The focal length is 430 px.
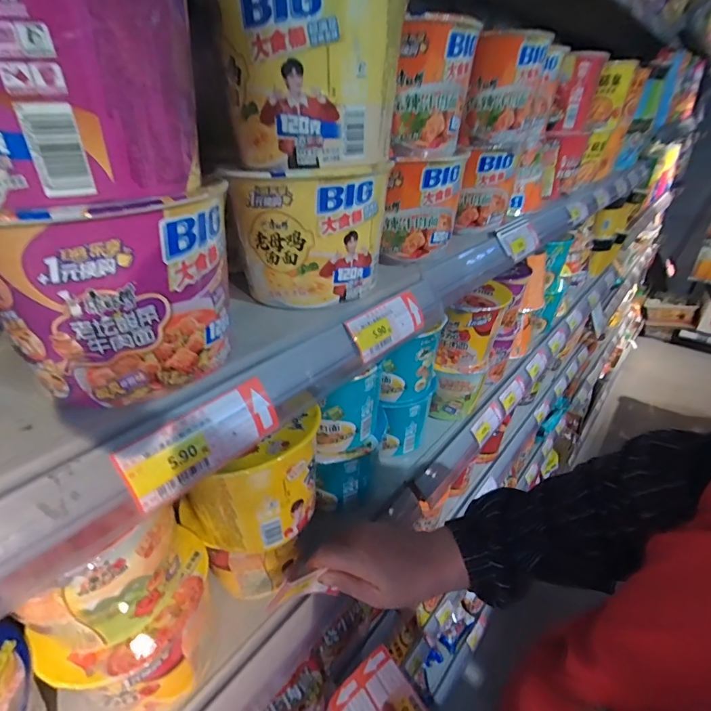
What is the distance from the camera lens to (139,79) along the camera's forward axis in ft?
0.584

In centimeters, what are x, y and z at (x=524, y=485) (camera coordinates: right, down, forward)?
(53.6, 41.1, 135.8)

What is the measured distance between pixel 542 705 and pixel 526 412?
920 millimetres

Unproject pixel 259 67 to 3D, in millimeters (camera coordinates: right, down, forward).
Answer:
(-60, -180, 268)

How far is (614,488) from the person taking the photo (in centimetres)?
38.6

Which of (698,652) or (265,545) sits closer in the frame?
(698,652)

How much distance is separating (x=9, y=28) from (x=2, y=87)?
19 millimetres

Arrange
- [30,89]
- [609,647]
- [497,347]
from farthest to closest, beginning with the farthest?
[497,347]
[609,647]
[30,89]

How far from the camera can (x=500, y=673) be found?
3.958 feet

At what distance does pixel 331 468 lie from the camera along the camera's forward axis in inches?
19.14

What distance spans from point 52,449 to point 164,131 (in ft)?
0.540

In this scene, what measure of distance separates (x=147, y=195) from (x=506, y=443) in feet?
3.327

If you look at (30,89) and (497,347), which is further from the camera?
(497,347)

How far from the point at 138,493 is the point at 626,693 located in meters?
0.281

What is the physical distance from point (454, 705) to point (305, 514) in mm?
1131

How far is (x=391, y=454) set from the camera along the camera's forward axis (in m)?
0.626

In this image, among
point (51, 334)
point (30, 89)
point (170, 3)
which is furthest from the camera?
point (51, 334)

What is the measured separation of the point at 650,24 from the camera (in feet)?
2.824

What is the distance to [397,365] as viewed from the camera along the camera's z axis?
0.534m

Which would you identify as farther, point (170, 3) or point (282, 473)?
point (282, 473)

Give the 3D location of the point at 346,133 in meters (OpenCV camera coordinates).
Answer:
(-0.006, -0.149, 0.288)

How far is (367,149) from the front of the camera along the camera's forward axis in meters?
0.304

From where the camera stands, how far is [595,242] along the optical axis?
1173mm
